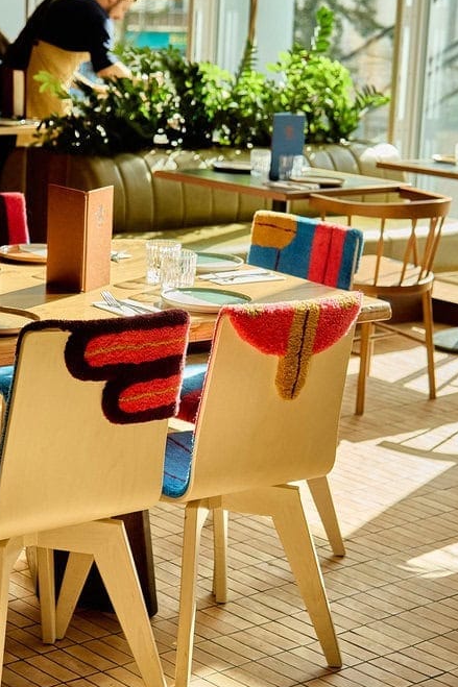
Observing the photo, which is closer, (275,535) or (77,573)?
(77,573)

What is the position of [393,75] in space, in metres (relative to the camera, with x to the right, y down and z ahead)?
(1.05, -1.70, 8.45)

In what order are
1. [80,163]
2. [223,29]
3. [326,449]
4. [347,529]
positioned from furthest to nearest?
[223,29] > [80,163] > [347,529] > [326,449]

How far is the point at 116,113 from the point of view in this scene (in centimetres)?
682

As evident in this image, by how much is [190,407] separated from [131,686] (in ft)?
2.67

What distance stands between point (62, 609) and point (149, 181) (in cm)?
369

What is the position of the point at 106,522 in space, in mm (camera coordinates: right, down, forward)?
(-264, 389, 2915)

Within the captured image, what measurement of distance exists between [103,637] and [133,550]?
0.23m

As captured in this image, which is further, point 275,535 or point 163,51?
point 163,51

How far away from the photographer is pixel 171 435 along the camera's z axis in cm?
347

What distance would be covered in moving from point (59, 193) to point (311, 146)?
433cm

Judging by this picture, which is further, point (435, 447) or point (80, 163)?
point (80, 163)

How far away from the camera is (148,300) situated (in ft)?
11.3

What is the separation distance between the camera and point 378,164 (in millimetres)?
6816

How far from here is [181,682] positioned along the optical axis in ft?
10.0

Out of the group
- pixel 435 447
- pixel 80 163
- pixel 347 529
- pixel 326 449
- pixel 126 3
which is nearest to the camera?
pixel 326 449

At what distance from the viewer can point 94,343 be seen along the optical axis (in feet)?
8.61

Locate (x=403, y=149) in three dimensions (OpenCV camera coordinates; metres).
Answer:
(1.11, -1.24, 8.52)

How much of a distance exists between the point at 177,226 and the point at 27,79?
1.79m

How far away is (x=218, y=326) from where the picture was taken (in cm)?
284

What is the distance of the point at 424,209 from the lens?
5.35 m

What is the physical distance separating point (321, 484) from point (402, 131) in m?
5.05

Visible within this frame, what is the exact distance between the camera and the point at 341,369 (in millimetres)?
3109
